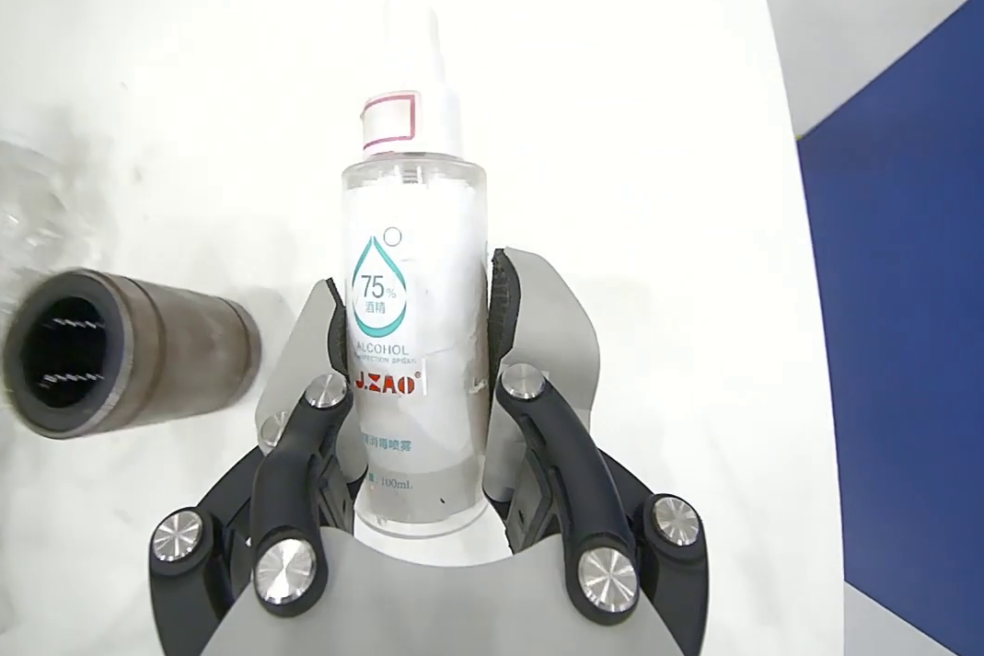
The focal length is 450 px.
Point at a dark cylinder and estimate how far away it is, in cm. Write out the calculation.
Position in the image: (158, 343)
Opposite edges: (117, 275), (142, 423)
Apparent size = √((142 − 117)² + (423 − 275)²) = 150 px
Real size ≈ 4.9 cm
Depth = focal length × real size / apparent size = 450 × 4.9 / 150 = 14.7 cm
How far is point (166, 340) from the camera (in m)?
0.14
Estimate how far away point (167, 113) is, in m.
0.22
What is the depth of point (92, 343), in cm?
15.3
